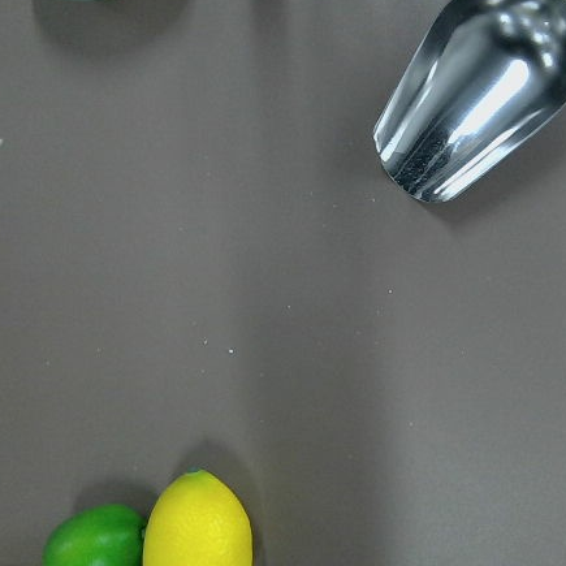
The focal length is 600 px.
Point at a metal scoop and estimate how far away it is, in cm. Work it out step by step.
Location: (497, 65)
Edges: (449, 3), (556, 111)
Size in the image = sqrt((556 - 449)**2 + (111 - 3)**2) = 152 px
Actual size ~ 9.6 cm
Depth = focal length * actual size / size in the image = 600 * 9.6 / 152 = 37.9 cm
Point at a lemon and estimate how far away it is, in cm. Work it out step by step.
Location: (199, 523)
Edges: (150, 517), (247, 517)
Size in the image = 247 - 150 = 97 px
Actual size ~ 5.9 cm
Depth = focal length * actual size / size in the image = 600 * 5.9 / 97 = 36.5 cm
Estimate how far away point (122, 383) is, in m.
0.43
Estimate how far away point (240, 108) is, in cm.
43.7
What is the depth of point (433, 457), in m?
0.39
